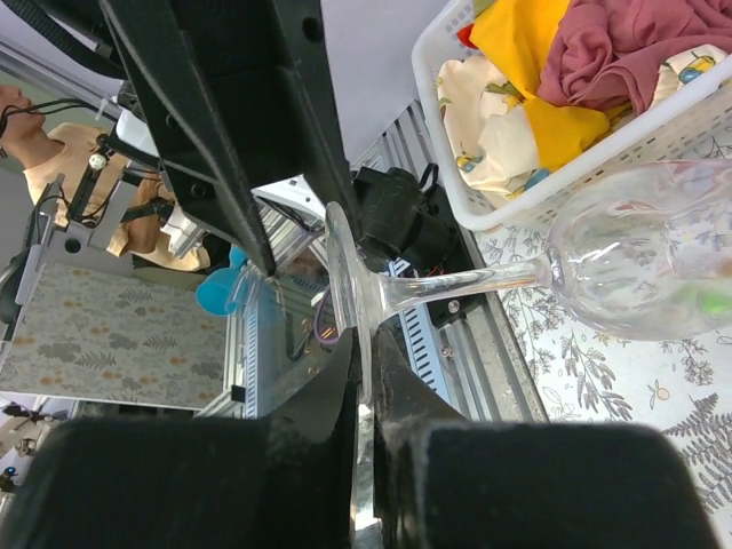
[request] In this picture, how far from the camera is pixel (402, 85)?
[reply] 70.9 centimetres or so.
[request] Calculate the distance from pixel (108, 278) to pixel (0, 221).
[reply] Somewhere around 50.9 centimetres.
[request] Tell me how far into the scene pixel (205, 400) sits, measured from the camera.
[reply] I'd estimate 210.2 centimetres.
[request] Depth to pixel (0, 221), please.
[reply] 205.1 centimetres, roughly.
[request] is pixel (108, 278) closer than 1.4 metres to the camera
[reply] no
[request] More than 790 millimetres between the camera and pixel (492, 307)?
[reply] no
